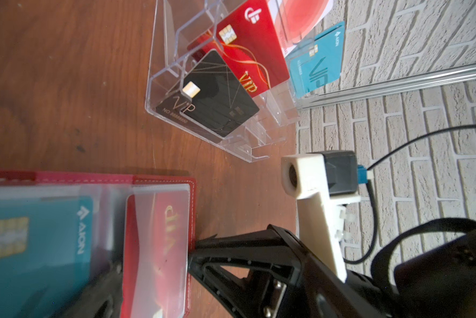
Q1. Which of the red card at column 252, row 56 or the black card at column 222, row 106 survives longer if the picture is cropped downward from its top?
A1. the black card

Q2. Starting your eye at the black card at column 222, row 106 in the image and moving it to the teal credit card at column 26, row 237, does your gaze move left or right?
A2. left

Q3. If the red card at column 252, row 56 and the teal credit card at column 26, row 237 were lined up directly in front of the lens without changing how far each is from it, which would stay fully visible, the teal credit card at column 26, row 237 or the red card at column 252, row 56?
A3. the teal credit card

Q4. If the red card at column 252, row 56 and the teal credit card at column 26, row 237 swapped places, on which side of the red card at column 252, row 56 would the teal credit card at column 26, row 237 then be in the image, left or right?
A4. right

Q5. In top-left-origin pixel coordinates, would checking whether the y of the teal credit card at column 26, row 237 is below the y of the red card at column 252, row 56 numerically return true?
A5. no

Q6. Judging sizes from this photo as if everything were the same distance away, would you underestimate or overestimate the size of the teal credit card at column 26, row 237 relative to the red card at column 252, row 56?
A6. overestimate

